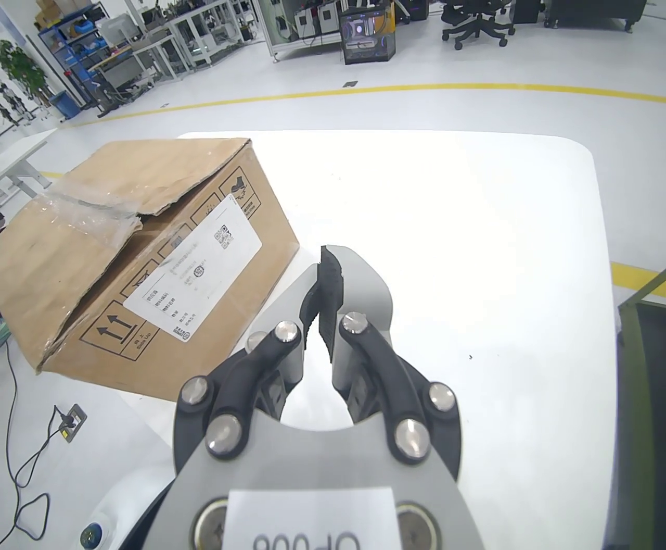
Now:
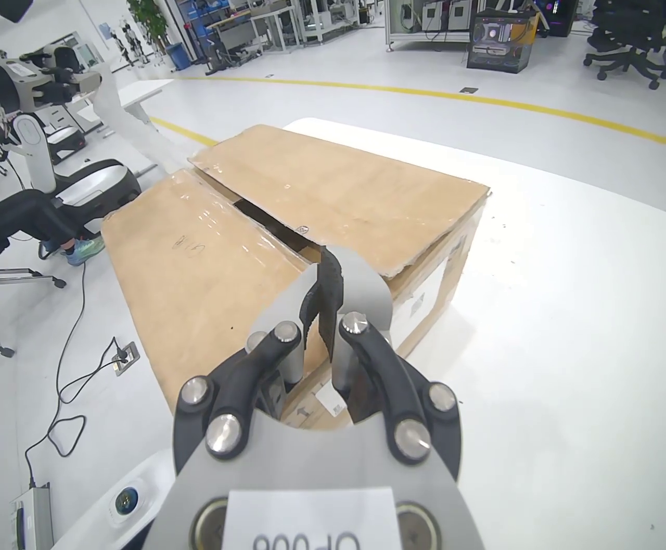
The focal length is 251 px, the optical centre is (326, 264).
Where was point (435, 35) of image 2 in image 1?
[312, 40]
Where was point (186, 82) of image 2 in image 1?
[78, 128]
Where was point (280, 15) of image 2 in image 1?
[162, 45]
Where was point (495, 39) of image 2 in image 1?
[362, 34]
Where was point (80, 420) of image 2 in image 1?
[43, 499]
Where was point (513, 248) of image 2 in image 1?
[346, 192]
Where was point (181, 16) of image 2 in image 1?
[59, 64]
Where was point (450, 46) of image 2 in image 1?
[327, 47]
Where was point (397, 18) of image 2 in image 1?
[275, 30]
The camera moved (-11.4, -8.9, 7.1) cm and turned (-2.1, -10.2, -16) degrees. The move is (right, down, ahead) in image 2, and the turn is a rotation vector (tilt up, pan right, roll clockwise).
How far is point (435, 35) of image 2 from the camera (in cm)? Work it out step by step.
In image 1: (312, 40)
Lens distortion: too large to triangulate
Depth: about 250.9 cm
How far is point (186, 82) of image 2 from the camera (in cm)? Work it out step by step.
In image 1: (78, 128)
Lens distortion: too large to triangulate
Depth: about 423.6 cm
